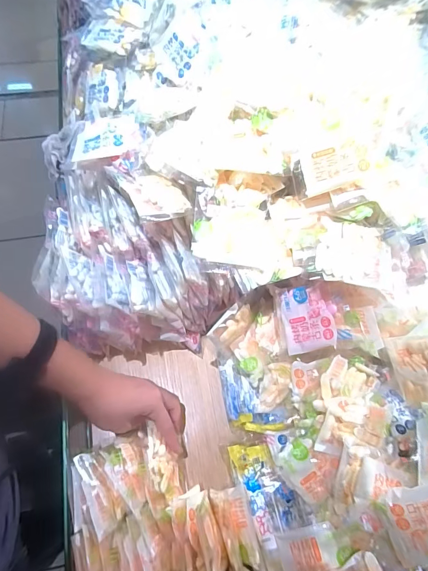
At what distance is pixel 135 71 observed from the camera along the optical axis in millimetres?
632

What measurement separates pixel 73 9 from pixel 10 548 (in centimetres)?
96.2

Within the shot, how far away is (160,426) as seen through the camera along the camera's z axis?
46.0 centimetres

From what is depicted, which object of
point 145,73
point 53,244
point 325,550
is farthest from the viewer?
point 145,73

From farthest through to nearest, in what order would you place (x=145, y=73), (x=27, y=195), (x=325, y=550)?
(x=27, y=195) → (x=145, y=73) → (x=325, y=550)

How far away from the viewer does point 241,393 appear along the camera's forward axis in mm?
530

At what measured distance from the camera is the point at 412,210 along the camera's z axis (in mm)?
376

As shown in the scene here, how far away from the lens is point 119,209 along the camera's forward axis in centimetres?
51.2

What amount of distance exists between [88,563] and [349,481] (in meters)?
0.309

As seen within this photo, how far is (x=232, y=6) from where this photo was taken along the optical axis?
56.3cm

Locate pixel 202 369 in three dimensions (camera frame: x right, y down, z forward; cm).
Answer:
(-1.8, 13.7, 58.5)

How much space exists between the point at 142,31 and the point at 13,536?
30.34 inches

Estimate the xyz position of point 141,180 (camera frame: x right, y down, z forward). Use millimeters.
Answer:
(-97, -140, 477)

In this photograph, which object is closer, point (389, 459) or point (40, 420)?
point (389, 459)

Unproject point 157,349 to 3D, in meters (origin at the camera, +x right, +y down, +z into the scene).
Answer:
(-0.092, 0.105, 0.586)

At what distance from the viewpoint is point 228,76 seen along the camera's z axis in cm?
54.3

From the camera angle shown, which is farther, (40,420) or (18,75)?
(18,75)

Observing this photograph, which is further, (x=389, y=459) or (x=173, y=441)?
(x=173, y=441)

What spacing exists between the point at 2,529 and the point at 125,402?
0.589 feet

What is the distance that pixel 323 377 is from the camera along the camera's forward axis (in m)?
0.449

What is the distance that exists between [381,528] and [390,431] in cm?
10.7

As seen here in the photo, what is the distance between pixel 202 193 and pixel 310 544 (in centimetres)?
42.7

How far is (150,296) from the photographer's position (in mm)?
483
